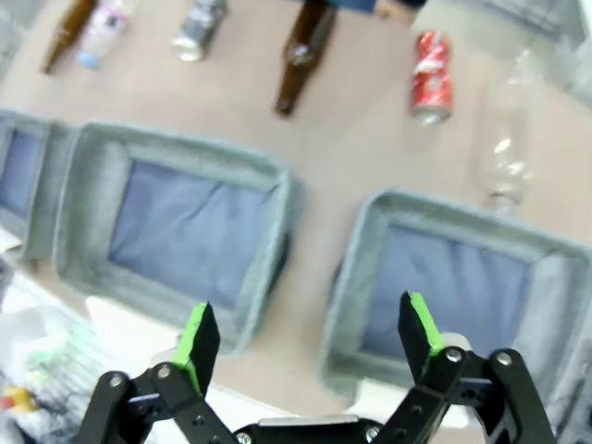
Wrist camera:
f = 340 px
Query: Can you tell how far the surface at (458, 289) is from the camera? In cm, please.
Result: 38.1cm
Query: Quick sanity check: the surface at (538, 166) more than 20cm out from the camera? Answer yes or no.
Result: Yes
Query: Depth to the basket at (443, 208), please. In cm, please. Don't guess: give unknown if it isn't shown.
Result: 32.4cm
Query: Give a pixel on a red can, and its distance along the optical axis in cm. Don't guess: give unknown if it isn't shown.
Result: (432, 76), 37.8cm
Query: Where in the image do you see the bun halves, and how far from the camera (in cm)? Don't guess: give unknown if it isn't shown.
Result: unknown
